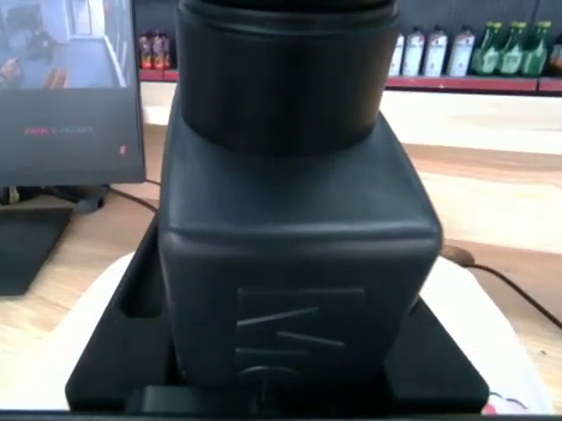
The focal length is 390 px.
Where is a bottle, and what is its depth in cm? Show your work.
Position in the image: (460, 58)
Edge pixels: (455, 76), (468, 26)
Apparent size = √((468 - 455)² + (76 - 26)²) = 52 px
True size ≈ 18.6 cm
Distance from the camera = focal length × true size / apparent size = 390 × 18.6 / 52 = 139.5 cm
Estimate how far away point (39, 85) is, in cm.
39.4
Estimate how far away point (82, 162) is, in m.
0.416
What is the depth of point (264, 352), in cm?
6.4
